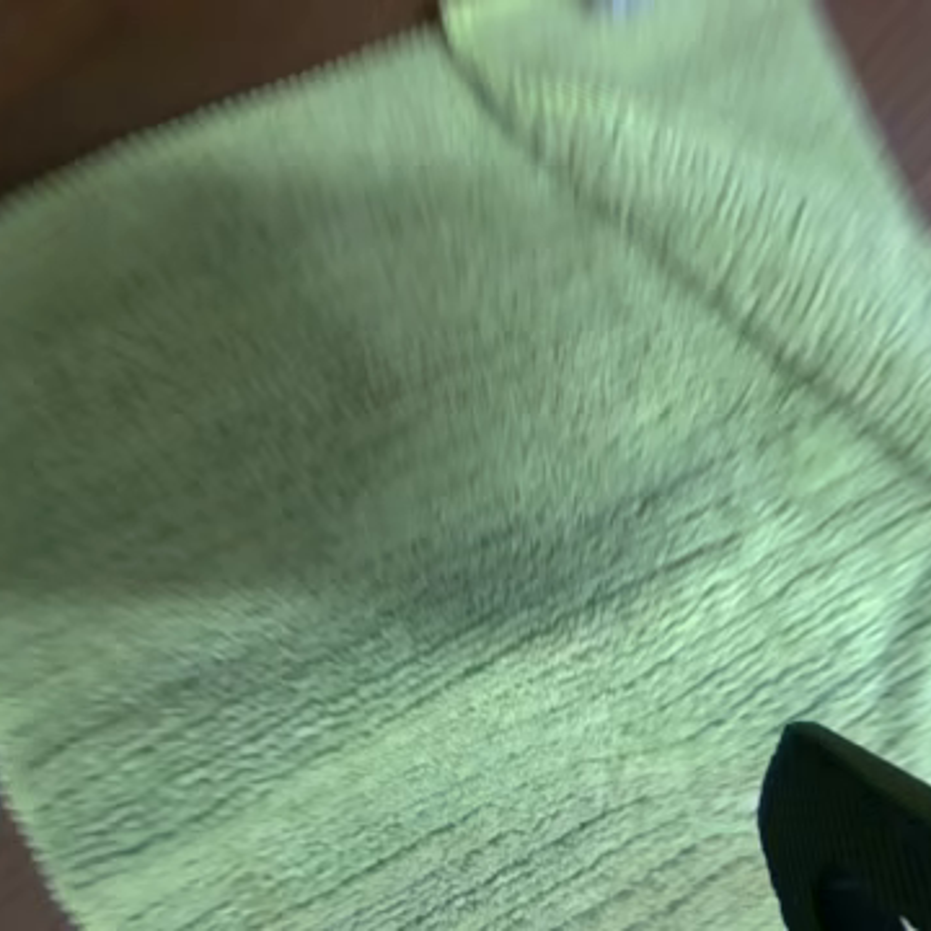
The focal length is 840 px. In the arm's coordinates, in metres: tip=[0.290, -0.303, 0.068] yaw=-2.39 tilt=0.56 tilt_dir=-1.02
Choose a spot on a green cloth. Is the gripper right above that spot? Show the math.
Green cloth: at (459, 440)
Spot straight below the gripper: (320, 667)
Error right in the image ≈ 0.028 m
Error up in the image ≈ 0.046 m
Image right, in the arm's axes = (cos(yaw), sin(yaw)) = (cos(-2.39), sin(-2.39)) = (-0.731, -0.683)
Image up, in the arm's axes = (-sin(yaw), cos(yaw)) = (0.683, -0.731)
Move = error right · image right + error up · image up = 0.028 · (-0.731, -0.683) + 0.046 · (0.683, -0.731) = (0.011, -0.053) m
New position = tip + move = (0.290, -0.303) + (0.011, -0.053) = (0.301, -0.356) m
Length of the move = √(0.011² + (-0.053)²) = 0.054 m
Lined up (within 0.02 m)? 0.054 ≥ 0.02, so no
